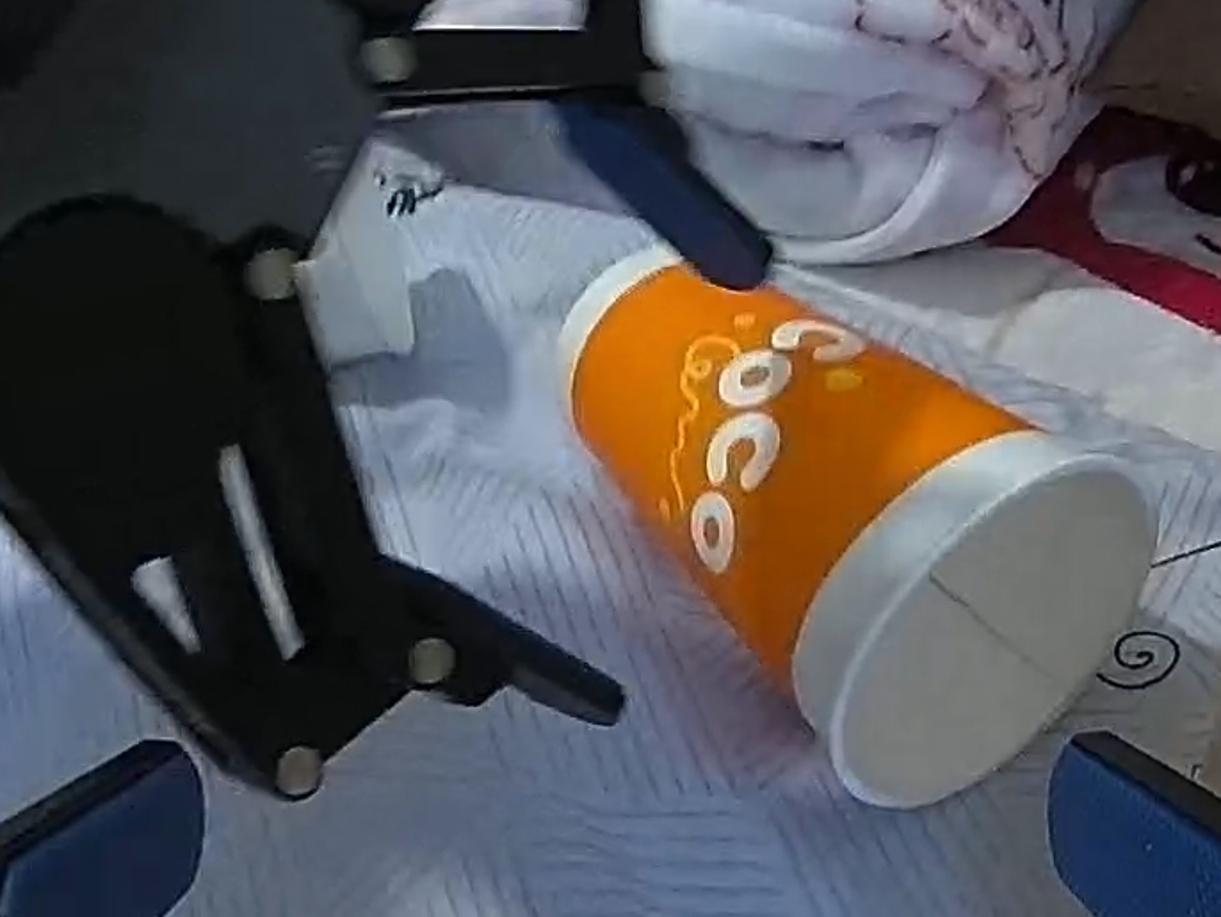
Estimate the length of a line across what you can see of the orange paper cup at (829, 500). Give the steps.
Actual span: about 6.7 cm
Edges: (706, 594), (971, 392)
Apparent span = sqrt((971 - 706)^2 + (594 - 392)^2) = 333 px
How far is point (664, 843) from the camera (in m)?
0.271
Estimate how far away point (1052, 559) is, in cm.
24.2
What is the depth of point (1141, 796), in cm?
11.2
